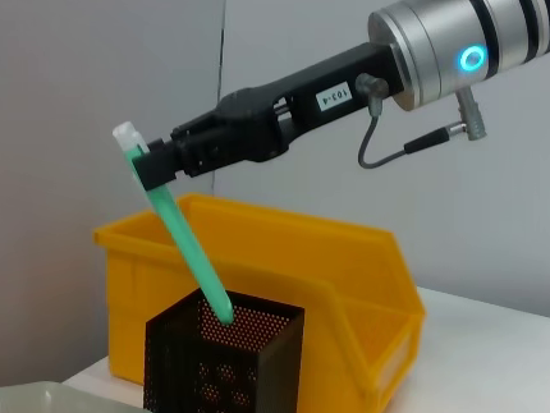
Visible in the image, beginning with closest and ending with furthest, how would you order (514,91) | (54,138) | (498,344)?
(54,138), (498,344), (514,91)

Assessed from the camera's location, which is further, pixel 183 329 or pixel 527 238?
pixel 527 238

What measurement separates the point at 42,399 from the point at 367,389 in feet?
0.647

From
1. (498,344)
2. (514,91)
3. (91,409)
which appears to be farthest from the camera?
(514,91)

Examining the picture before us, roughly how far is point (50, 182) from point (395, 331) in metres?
0.294

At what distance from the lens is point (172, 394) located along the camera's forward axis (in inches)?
17.02

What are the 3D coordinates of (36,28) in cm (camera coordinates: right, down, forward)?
(-17.5, -13.1, 56.9)

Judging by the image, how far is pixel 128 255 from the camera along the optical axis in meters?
0.541

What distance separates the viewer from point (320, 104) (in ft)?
1.213

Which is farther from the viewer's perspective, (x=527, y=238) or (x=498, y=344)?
(x=527, y=238)

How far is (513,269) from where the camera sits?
2.715 ft

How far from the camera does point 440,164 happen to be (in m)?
0.827

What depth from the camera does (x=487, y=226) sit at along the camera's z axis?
826mm

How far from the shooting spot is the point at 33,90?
1.893ft

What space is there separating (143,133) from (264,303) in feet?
1.025

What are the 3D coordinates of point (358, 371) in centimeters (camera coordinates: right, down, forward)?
(5.2, 10.3, 48.9)

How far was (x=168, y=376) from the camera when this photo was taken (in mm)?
431

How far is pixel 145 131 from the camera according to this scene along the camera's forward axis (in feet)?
2.422

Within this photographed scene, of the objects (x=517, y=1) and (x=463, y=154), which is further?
(x=463, y=154)

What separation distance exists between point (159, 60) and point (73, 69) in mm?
137

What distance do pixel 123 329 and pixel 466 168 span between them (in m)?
0.421

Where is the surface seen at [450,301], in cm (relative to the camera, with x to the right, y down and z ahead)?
(17.9, 9.7, 80.4)
